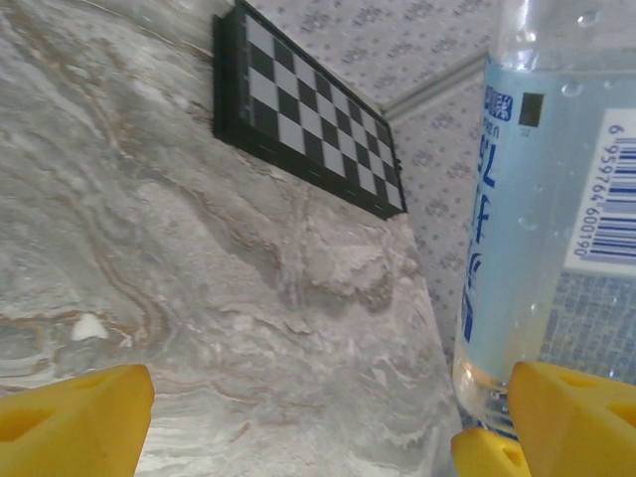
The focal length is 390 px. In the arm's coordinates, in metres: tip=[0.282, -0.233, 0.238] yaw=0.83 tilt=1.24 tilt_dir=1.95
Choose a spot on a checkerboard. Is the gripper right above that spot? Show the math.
Checkerboard: pixel (296, 118)
Where the gripper would land: (8, 440)
Error right in the image ~ 0.149 m
Error up in the image ~ 0.353 m
Image right, in the arm's axes = (cos(yaw), sin(yaw)) = (cos(0.83), sin(0.83)) = (0.675, 0.738)
Image up, in the arm's axes = (-sin(yaw), cos(yaw)) = (-0.738, 0.675)
Move = error right * image right + error up * image up = 0.149 * (0.675, 0.738) + 0.353 * (-0.738, 0.675) = (-0.160, 0.348) m
Goal = tip + move = (0.282, -0.233) + (-0.160, 0.348) = (0.122, 0.115) m
Length of the move = sqrt((-0.160)**2 + 0.348**2) = 0.383 m
Lined up (within 0.02 m)? 0.383 >= 0.02, so no
